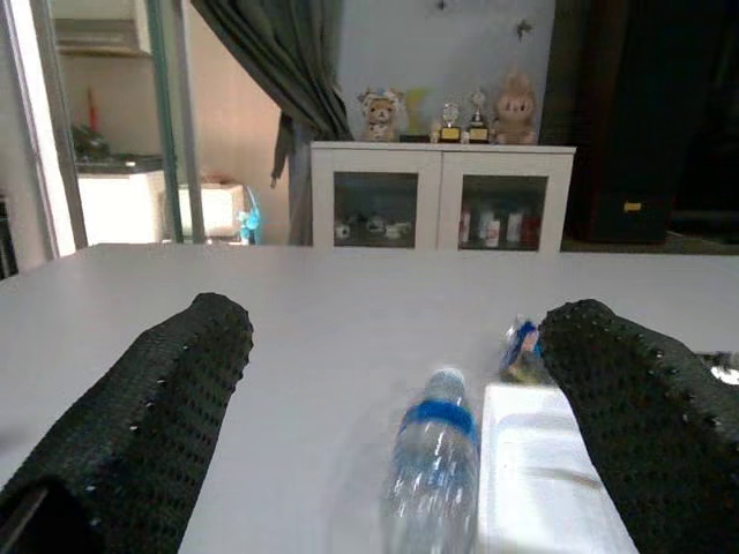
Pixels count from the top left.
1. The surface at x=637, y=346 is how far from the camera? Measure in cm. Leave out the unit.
7.5
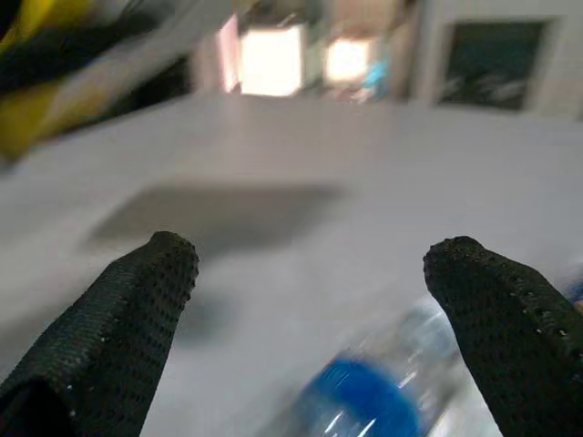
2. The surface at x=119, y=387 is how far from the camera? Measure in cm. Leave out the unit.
6.2
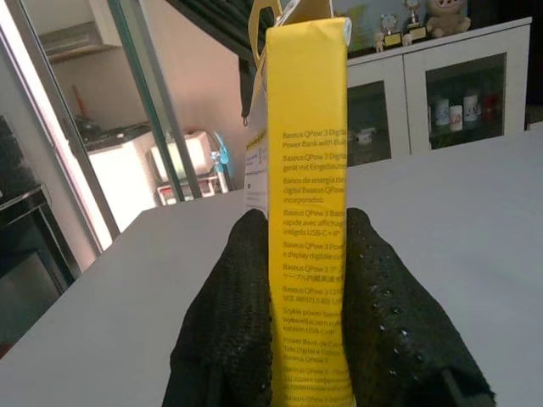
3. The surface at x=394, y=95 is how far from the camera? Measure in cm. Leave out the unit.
101.1
